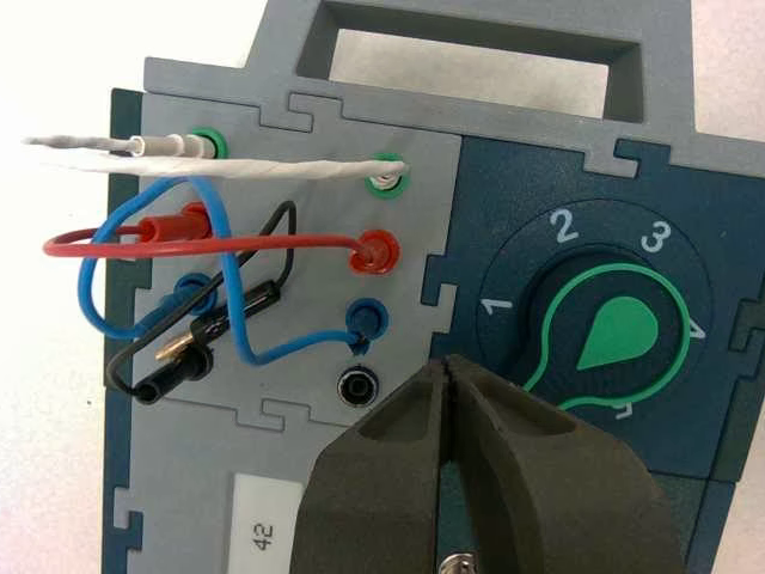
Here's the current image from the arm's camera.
Suppose the robot is aiming for the black socket but is positioned above the knob by mistake. To fix this, should it move right or left?
A: right
B: left
Answer:
B
Taking error as where the robot ended minus where it should be, in image x increasing rightward: if it should be at the black socket but ended at the knob, is the error negative or positive?
A: positive
B: negative
Answer:
A
